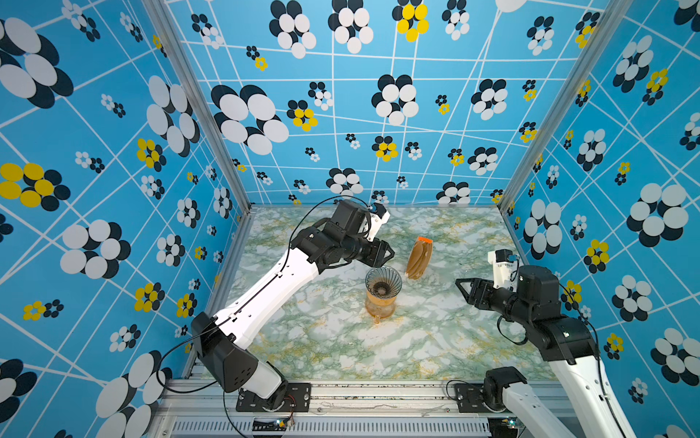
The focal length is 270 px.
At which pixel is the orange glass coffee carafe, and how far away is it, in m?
(383, 312), 0.916 m
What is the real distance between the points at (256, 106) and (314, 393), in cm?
93.0
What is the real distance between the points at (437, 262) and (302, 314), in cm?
54.0
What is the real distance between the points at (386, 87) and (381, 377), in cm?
90.4
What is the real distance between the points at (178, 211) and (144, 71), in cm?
37.1
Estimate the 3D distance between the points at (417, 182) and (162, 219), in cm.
93.5
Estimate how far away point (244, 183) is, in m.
1.169
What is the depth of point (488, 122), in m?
0.964
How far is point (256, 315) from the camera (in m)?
0.433
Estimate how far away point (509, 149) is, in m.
1.038
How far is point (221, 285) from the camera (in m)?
1.034
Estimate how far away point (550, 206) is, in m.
0.979
